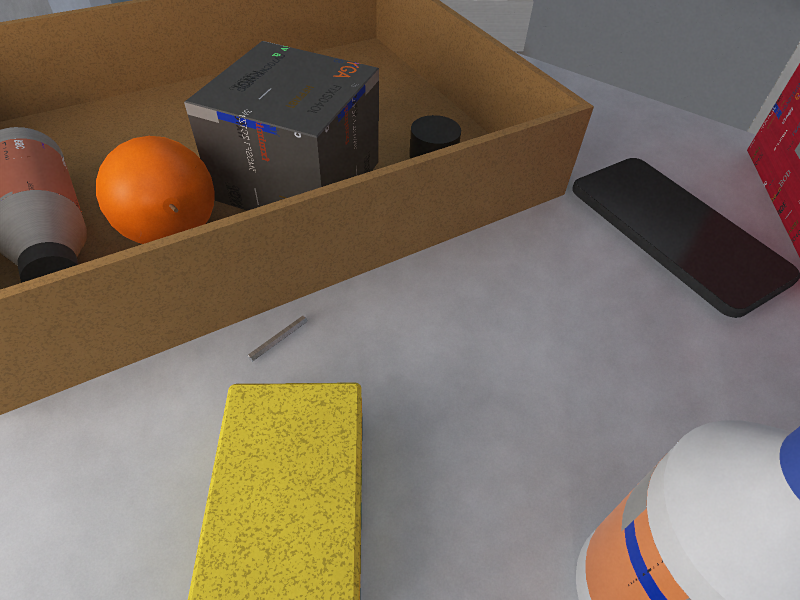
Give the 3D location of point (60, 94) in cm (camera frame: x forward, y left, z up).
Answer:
(46.6, 28.9, 17.5)

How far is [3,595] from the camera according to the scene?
0.23 meters

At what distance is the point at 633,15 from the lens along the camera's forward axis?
2.57 m

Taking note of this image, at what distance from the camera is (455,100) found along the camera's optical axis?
49.8cm

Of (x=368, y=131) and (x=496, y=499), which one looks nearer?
(x=496, y=499)

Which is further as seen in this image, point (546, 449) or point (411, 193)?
point (411, 193)

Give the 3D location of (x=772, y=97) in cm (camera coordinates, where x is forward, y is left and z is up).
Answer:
(157.2, -106.9, 58.1)

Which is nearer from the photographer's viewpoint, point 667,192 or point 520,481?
point 520,481

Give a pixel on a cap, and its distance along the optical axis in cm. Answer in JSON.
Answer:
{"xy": [433, 134], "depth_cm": 42.5}

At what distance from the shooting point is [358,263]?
1.166 feet

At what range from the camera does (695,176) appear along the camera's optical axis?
1.472 feet

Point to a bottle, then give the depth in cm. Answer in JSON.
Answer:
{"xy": [37, 205], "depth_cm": 32.2}

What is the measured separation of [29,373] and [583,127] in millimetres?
368

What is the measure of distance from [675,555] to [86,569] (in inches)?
9.42

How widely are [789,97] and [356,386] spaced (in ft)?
1.34

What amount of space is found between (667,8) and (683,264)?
2867 mm

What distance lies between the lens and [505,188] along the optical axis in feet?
1.25

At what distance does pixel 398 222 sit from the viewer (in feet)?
1.14

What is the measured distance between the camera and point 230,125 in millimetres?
342
